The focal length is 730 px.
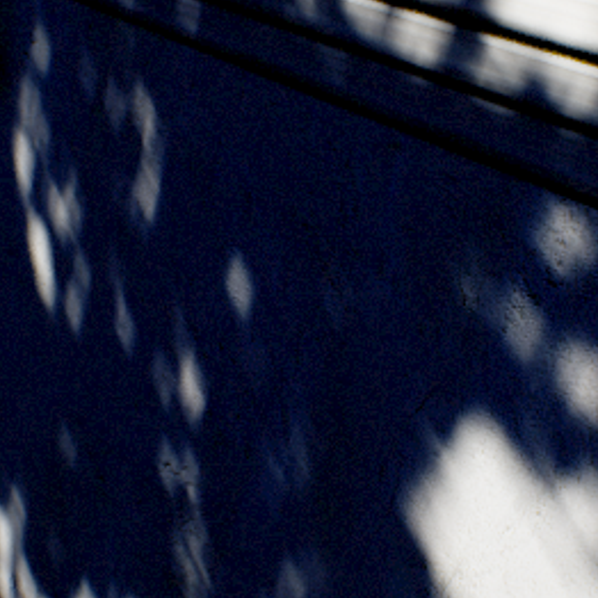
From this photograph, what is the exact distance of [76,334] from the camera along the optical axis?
3.34 metres

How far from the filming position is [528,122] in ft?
6.50

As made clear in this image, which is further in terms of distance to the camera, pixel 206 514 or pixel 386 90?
pixel 206 514

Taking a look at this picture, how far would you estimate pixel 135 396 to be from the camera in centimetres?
312

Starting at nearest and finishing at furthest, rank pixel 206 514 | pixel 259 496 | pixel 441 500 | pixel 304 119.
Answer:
pixel 441 500 → pixel 304 119 → pixel 259 496 → pixel 206 514

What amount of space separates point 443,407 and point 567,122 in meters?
0.90

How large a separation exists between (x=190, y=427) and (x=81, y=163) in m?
1.23

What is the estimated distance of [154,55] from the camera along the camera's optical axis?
9.46 ft

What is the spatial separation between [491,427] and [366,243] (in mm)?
701

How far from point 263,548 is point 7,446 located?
1681 millimetres

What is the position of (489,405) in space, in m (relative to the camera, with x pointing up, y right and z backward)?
(-0.32, 0.57, -2.12)

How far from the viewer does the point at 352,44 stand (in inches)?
91.4

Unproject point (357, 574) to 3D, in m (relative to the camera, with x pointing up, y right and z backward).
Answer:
(-0.95, 0.21, -2.47)

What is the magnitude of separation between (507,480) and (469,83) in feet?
3.81

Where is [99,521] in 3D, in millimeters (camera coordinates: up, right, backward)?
(-1007, -886, -3350)

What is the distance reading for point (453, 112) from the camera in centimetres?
212

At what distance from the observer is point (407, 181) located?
2.23 m

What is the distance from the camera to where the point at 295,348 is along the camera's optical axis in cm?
256

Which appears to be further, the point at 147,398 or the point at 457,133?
the point at 147,398

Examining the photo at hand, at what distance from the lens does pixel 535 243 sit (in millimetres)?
1993

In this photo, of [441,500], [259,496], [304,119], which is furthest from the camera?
[259,496]

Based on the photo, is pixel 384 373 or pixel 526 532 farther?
pixel 384 373

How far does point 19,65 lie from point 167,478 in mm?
1960
